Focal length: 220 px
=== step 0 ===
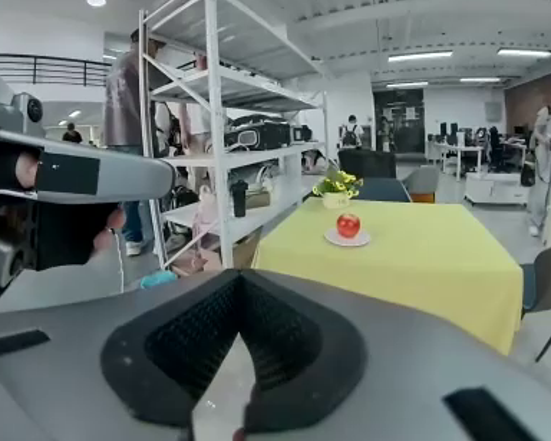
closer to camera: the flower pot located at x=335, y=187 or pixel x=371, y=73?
the flower pot located at x=335, y=187
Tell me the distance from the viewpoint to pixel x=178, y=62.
about 4.54 meters
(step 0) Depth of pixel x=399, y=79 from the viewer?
about 5.09 meters
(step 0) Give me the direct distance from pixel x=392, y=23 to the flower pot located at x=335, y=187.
about 3.71 meters
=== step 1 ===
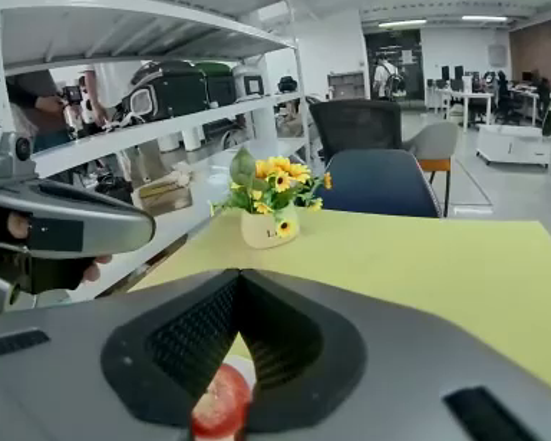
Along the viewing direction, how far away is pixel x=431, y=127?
about 1.19 meters
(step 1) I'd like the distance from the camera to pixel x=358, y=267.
about 0.39 meters
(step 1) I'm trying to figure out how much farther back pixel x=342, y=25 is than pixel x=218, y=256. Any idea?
about 3.40 meters
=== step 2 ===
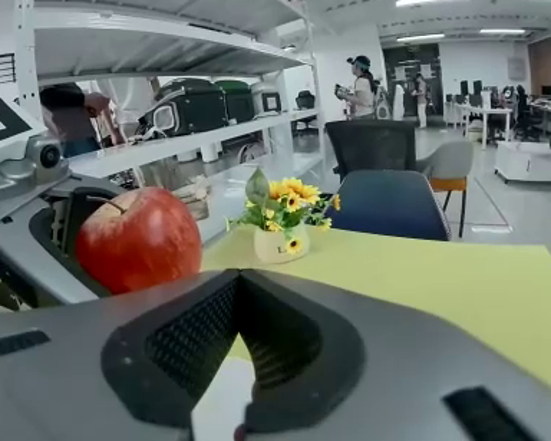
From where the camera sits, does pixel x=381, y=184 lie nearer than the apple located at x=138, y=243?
no
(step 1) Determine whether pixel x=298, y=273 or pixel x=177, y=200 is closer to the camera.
pixel x=298, y=273
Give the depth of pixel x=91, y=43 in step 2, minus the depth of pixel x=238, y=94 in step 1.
-0.75 meters
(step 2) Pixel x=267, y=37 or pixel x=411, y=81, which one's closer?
pixel x=267, y=37
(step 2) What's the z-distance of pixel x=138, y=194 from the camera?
about 0.12 meters
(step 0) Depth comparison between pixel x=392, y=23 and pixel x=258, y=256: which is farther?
pixel x=392, y=23
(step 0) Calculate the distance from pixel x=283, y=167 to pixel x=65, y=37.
about 6.07 meters
